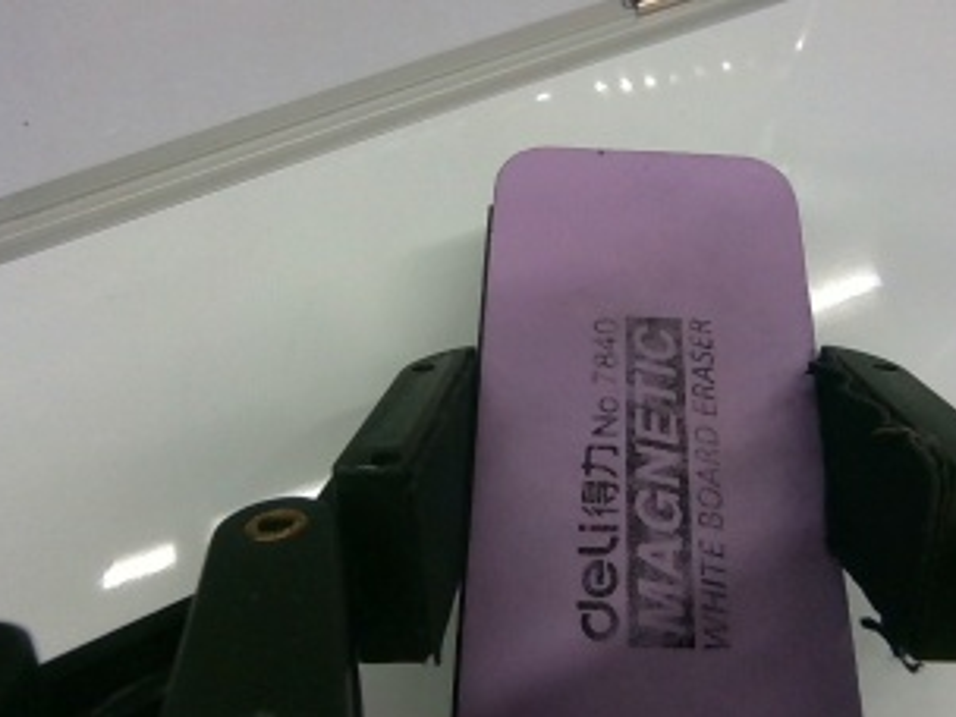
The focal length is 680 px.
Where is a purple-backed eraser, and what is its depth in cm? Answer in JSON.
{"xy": [658, 630], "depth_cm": 7.6}
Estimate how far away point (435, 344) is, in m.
0.139
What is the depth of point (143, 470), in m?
0.128
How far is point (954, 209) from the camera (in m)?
0.152
